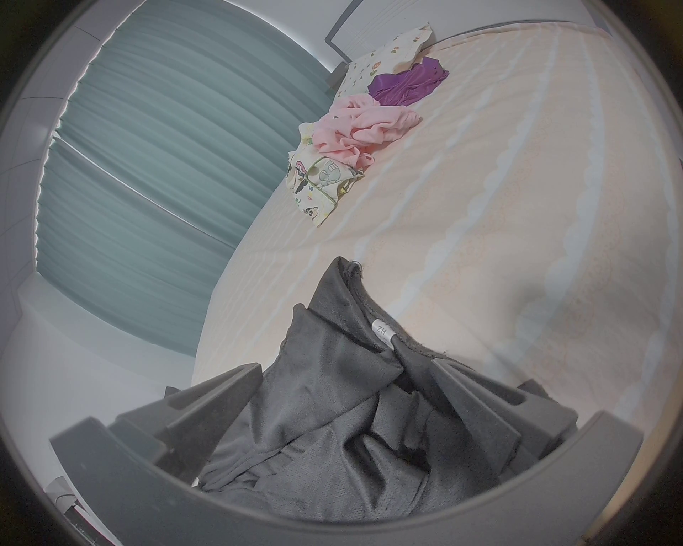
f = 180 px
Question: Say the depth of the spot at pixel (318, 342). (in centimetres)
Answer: Roughly 14.2 centimetres.

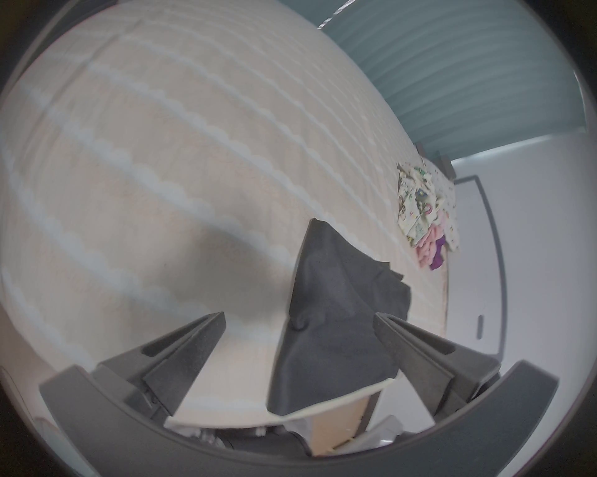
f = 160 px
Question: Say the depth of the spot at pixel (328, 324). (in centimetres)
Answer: Roughly 16.8 centimetres.

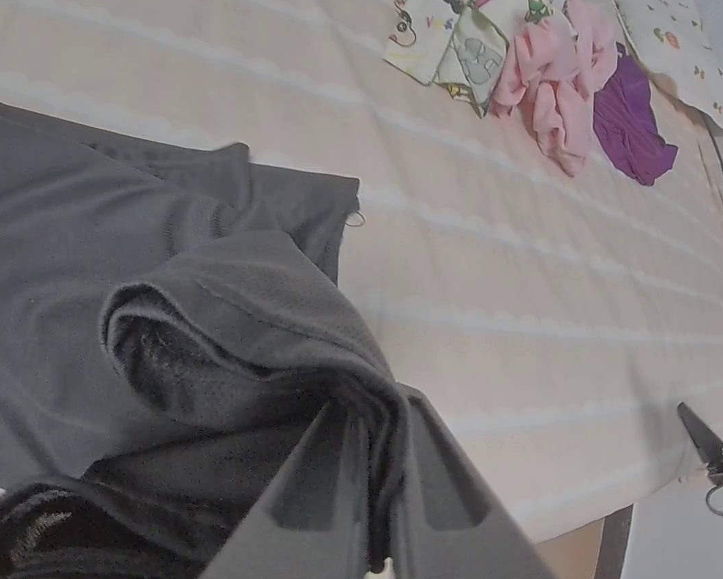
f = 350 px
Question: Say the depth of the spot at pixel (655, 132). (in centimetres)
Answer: Roughly 40.1 centimetres.

